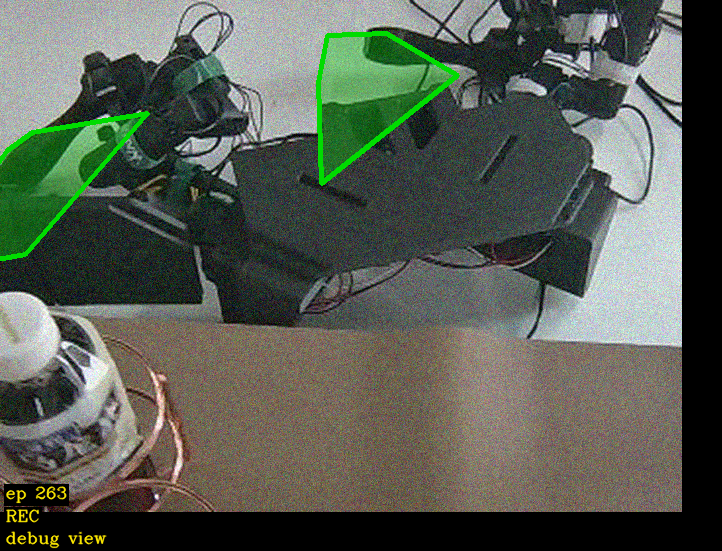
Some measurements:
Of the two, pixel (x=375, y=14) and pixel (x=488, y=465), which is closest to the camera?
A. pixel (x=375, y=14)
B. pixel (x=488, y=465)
B
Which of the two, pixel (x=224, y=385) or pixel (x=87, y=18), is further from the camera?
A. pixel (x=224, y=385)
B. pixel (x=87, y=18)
B
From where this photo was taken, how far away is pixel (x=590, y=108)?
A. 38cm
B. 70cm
B
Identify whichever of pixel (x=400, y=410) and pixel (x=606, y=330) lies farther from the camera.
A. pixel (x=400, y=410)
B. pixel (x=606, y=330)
B
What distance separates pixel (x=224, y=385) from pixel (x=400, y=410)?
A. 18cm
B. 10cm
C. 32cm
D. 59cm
B
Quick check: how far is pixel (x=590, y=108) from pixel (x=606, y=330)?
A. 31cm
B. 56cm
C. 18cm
C
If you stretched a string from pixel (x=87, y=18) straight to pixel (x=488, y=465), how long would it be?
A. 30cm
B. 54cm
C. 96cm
B
